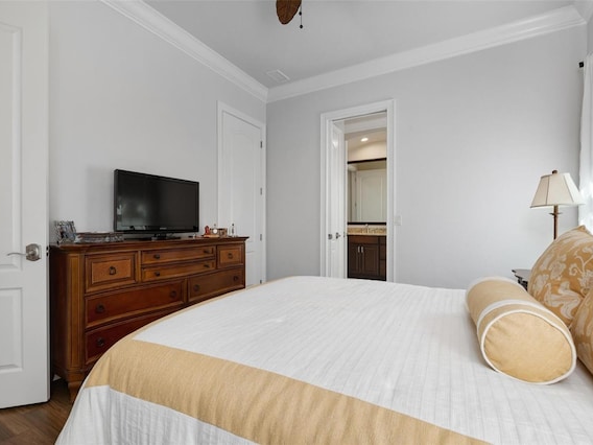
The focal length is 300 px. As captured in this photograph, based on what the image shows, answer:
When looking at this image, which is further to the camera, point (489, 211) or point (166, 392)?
point (489, 211)

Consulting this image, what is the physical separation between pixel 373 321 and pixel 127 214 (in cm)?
203

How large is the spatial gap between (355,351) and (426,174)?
9.16 ft

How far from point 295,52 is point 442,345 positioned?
10.7 feet

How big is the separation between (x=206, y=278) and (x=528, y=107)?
3.32 m

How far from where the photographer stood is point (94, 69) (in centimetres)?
230

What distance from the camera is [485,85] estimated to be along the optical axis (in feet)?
9.81

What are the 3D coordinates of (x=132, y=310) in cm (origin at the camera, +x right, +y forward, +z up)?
(-113, 207, -60)

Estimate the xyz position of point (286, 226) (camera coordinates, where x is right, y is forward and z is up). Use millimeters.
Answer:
(-132, 4046, -49)

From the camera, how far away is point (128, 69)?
8.36 feet

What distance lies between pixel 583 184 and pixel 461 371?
2.65 m

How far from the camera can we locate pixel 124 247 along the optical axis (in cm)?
200

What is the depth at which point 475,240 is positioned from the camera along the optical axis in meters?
3.00

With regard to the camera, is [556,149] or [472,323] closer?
[472,323]

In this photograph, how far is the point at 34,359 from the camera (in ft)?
5.85

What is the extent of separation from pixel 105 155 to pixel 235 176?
1.50 m

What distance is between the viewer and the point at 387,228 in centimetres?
342

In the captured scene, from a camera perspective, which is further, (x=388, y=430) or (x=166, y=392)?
(x=166, y=392)

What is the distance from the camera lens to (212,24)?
282 centimetres

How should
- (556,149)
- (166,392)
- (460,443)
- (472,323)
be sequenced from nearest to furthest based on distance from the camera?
1. (460,443)
2. (166,392)
3. (472,323)
4. (556,149)

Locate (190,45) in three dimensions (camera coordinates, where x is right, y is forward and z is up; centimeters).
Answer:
(-106, 304, 178)

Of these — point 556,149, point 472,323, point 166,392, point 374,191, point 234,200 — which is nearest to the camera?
point 166,392

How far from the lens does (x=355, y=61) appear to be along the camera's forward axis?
347 cm
